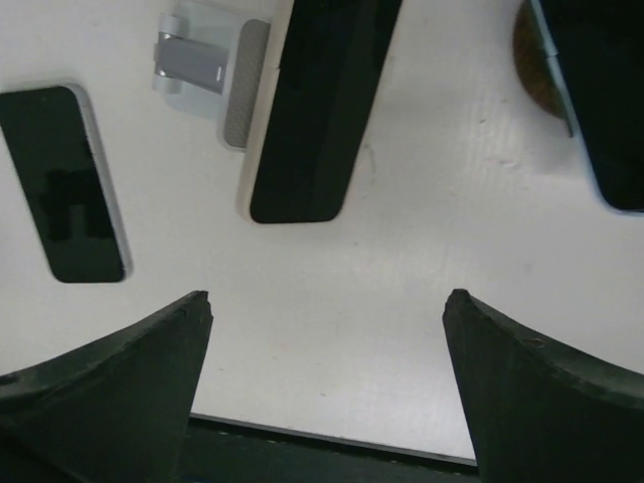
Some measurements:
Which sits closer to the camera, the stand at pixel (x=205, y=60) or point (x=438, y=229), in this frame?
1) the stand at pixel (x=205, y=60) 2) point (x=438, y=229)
1
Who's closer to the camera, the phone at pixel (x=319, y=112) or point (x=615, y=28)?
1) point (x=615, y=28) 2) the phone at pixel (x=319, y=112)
1
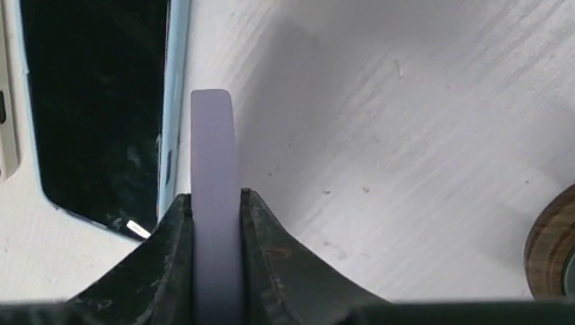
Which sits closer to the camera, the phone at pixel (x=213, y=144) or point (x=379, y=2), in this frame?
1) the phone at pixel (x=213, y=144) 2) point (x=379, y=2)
1
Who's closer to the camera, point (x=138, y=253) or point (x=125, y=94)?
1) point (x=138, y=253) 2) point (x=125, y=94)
1
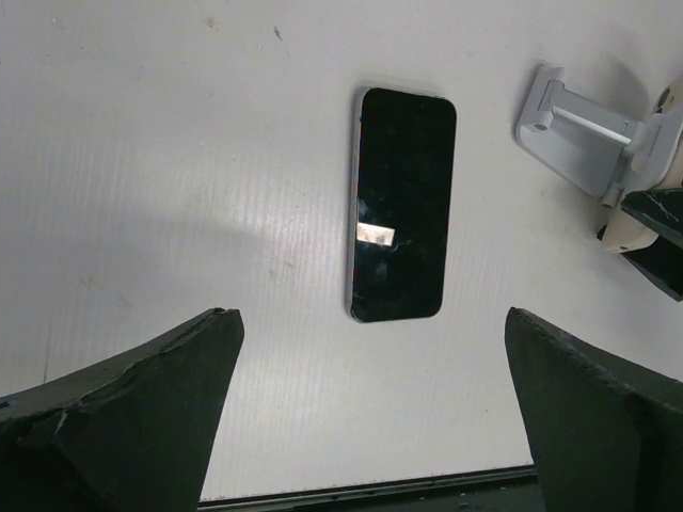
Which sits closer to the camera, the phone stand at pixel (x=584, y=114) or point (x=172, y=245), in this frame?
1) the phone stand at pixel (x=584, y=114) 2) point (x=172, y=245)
2
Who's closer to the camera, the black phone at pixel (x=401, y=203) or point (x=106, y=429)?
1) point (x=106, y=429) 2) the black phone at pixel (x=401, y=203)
1
